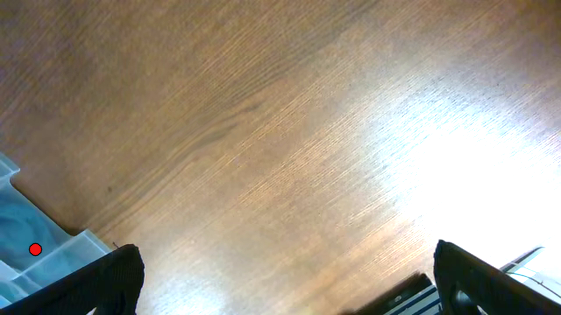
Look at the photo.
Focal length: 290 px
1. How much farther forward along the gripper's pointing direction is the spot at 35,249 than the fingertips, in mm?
~190 mm.
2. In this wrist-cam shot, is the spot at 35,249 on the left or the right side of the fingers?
Left.
